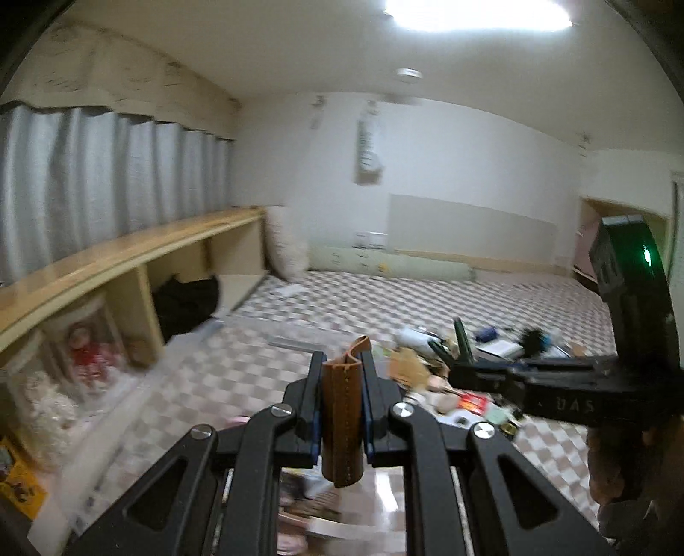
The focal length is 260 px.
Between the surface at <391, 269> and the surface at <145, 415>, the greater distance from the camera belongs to the surface at <391, 269>.
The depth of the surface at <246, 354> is 25in.
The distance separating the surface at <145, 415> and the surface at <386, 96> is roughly 63in.
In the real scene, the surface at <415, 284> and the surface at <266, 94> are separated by 51in, point to point.
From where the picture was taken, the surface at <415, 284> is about 48in away.
